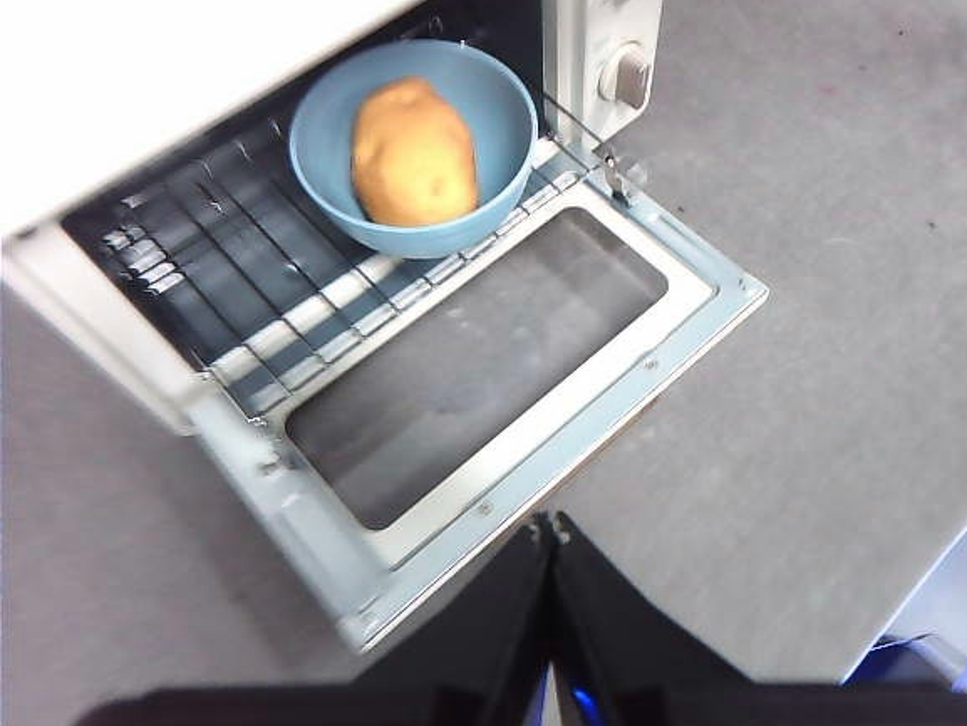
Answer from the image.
fingertip-to-potato distance: 31.8 centimeters
